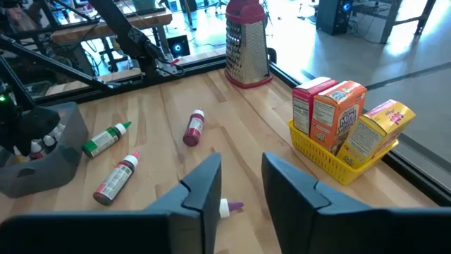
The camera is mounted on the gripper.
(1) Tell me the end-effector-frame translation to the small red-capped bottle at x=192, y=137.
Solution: 0.078 m left, then 0.137 m down, then 0.344 m forward
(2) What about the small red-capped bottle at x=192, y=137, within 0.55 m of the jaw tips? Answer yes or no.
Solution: yes
